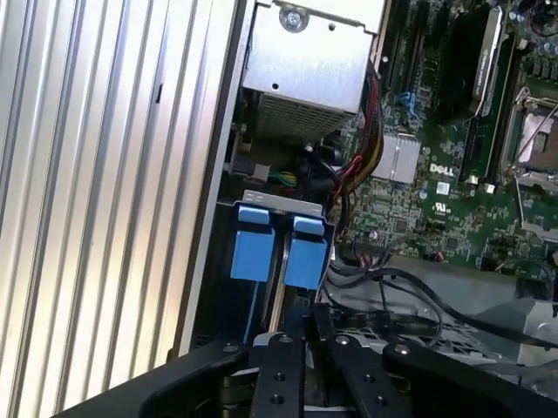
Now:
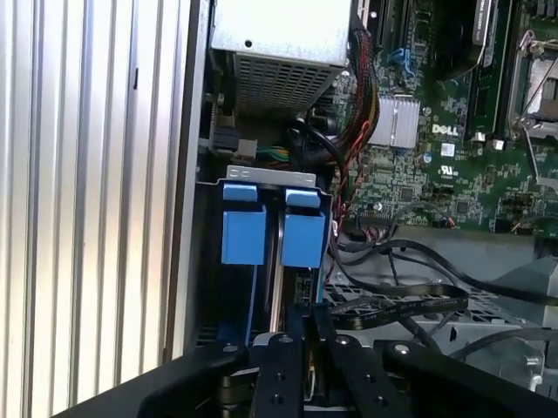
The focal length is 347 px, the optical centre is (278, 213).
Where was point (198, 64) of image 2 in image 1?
[230, 100]
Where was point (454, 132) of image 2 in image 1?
[450, 173]
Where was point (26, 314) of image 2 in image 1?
[28, 306]
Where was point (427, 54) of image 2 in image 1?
[431, 99]
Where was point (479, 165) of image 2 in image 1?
[470, 206]
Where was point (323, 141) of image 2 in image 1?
[329, 172]
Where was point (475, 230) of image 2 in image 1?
[462, 265]
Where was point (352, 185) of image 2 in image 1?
[350, 212]
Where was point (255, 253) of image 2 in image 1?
[260, 271]
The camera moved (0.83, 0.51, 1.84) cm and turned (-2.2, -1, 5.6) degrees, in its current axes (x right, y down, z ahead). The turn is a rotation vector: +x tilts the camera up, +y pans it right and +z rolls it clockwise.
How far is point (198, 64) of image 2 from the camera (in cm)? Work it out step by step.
In image 1: (230, 100)
Lens distortion: small
Without the rotation = (230, 100) rotated by (2.2, 1, -5.6) degrees = (224, 90)
Disparity in x = 224 - 198 = 26 px
Pixels from centre = 224 - 278 = -54 px
Depth = (focal length * move right - pixels from centre * move ahead) / disparity = (347 * 0.83 - (-54) * 1.84) / 26 = (288.01 - (-99.36)) / 26 = 387.37 / 26 = 14.9 cm
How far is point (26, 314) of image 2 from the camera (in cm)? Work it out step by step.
In image 1: (28, 306)
Lens distortion: small
Without the rotation = (28, 306) rotated by (2.2, 1, -5.6) degrees = (49, 314)
Disparity in x = 49 - 26 = 23 px
Pixels from centre = 49 - 278 = -229 px
Depth = (focal length * move right - pixels from centre * move ahead) / disparity = (347 * 0.83 - (-229) * 1.84) / 23 = (288.01 - (-421.36)) / 23 = 709.37 / 23 = 30.8 cm
